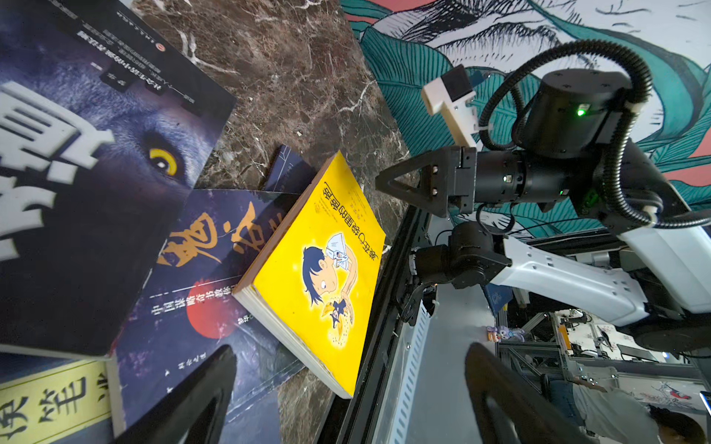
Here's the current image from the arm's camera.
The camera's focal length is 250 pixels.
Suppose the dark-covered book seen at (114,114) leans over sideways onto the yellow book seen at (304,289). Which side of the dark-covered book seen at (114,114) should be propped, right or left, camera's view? right
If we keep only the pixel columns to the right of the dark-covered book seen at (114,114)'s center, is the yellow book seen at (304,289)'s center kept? yes
